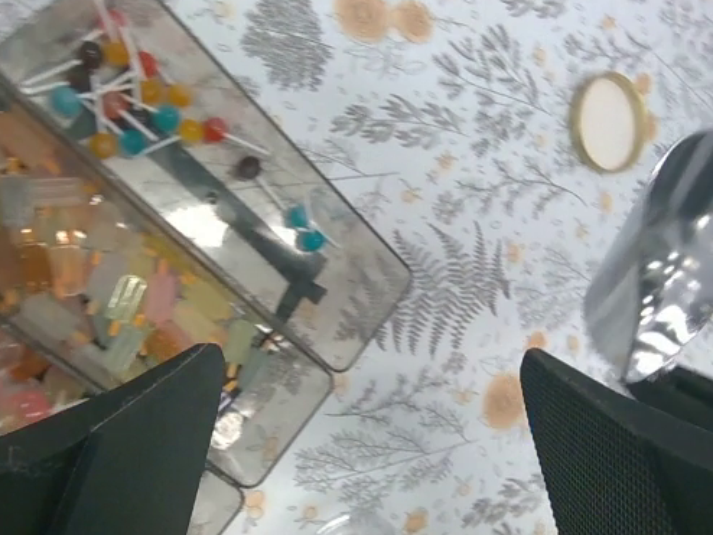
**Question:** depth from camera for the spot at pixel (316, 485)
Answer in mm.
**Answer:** 385mm.

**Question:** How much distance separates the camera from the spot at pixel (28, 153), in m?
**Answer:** Somewhere near 0.292m.

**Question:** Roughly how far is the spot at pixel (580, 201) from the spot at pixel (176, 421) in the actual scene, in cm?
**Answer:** Close to 44.5cm.

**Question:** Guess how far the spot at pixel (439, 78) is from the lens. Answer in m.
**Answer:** It's roughly 0.418m from the lens.

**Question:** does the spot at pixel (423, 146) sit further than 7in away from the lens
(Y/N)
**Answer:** Y

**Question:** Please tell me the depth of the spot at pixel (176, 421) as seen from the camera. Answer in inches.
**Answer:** 4.7in.

